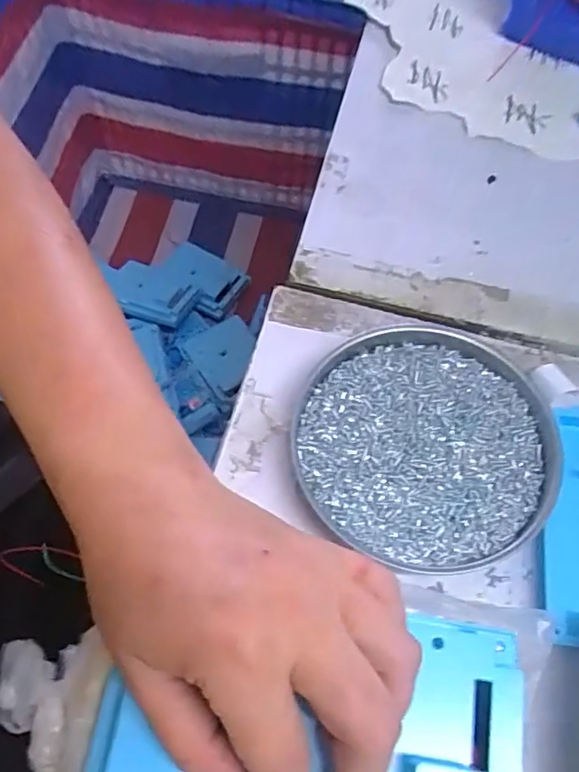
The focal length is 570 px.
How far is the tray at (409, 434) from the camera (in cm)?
30.7
